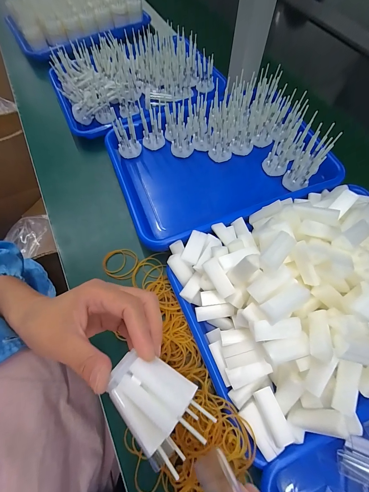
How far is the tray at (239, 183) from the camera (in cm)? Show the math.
Edge pixels: (106, 148), (345, 170)
Actual size ≈ 39.2 cm
Size in the image = √((345 - 106)² + (170 - 148)²) = 240 px
Focal length ≈ 230 px
Depth = focal length × actual size / size in the image = 230 × 39.2 / 240 = 37.6 cm
